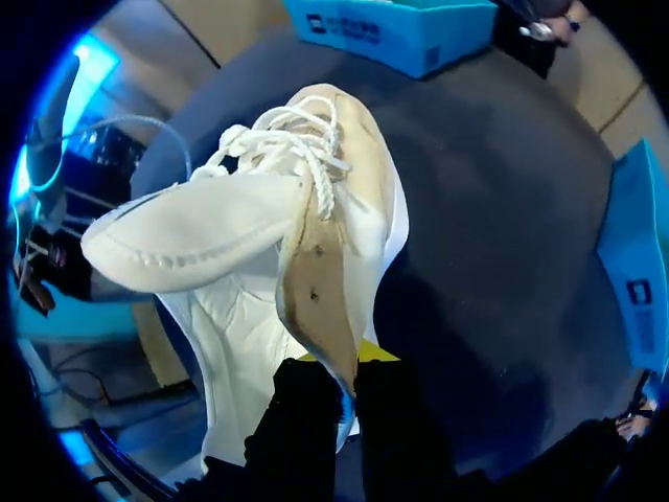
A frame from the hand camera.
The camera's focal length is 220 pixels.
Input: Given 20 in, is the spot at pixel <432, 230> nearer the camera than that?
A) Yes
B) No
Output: A
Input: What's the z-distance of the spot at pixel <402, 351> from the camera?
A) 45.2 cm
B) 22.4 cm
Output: B
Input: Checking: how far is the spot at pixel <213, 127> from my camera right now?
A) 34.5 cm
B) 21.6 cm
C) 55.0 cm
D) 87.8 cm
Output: A
